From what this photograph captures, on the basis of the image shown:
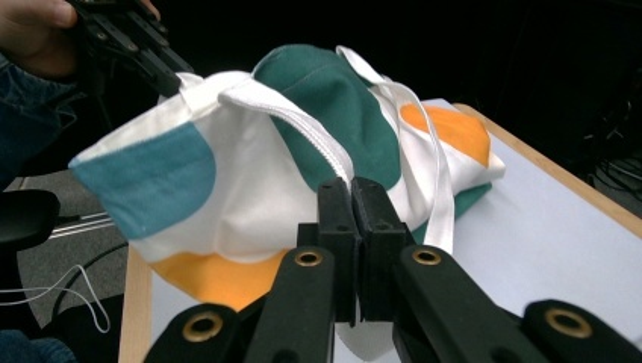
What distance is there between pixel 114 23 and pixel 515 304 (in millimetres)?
450

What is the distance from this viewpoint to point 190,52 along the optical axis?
104.3 centimetres

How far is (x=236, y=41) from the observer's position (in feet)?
3.52

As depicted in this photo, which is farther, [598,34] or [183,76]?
[598,34]

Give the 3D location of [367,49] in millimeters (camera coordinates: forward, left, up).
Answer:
(1277, -182, 515)

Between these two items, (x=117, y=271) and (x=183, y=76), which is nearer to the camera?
(x=183, y=76)

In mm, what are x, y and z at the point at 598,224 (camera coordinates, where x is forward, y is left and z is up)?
(380, -324, -50)

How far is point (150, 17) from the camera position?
0.32 metres

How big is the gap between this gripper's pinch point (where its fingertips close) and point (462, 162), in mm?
261

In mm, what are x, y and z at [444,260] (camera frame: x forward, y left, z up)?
(69, -26, -17)

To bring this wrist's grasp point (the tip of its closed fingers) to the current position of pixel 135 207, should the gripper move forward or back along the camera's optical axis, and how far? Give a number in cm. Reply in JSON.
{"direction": "forward", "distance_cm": 8.5}

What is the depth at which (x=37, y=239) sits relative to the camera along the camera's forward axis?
0.35 m

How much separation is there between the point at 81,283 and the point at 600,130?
84.80 inches

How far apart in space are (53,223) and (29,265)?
105.9cm

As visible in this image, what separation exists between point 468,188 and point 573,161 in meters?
1.44

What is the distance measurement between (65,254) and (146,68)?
1.23 metres

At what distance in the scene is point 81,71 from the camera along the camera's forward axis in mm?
326

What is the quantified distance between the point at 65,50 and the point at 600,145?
1936 mm

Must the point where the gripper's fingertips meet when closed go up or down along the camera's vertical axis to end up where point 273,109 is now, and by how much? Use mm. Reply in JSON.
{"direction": "up", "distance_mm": 38}

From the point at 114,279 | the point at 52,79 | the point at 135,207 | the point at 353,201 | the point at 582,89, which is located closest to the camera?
the point at 353,201

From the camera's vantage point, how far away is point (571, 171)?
58.89 inches

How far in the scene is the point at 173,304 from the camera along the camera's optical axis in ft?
0.97

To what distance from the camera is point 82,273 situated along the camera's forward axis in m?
1.12

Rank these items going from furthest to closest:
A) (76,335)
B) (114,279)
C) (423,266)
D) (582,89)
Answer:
(582,89) → (114,279) → (76,335) → (423,266)

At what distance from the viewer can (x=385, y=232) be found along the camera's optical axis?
0.08 meters

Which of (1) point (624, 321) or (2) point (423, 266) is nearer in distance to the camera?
(2) point (423, 266)

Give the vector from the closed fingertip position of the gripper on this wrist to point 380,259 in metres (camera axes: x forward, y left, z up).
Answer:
(-0.033, -0.006, -0.012)
